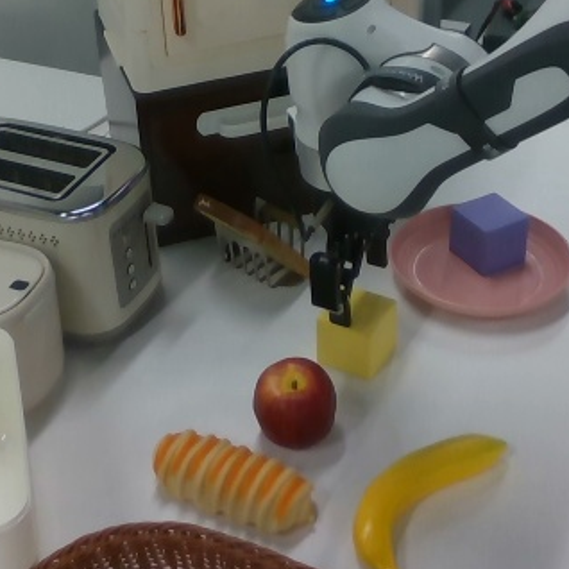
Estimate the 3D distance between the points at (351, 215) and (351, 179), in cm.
18.1
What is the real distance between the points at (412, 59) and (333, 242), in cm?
23.1
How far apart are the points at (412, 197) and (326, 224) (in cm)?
21.0
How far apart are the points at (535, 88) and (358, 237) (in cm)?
35.0
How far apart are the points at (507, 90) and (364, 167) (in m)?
0.127
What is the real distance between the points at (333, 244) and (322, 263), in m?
0.030
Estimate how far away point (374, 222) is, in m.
1.011
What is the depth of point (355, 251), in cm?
104.1
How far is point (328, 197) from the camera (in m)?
1.000
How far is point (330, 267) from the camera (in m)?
1.007
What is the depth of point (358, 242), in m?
1.040
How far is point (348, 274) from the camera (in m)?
1.043
